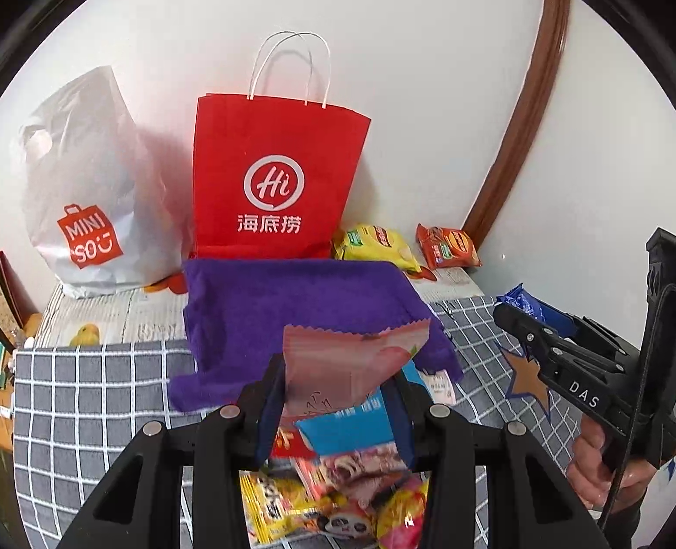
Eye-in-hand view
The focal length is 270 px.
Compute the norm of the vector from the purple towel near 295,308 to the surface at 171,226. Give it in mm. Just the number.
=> 226
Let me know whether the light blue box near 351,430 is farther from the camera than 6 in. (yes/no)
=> Yes.
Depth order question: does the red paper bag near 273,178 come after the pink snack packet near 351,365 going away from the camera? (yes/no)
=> Yes.
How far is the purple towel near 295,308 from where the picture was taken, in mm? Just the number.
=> 385
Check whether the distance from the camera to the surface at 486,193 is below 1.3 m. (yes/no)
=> Yes.
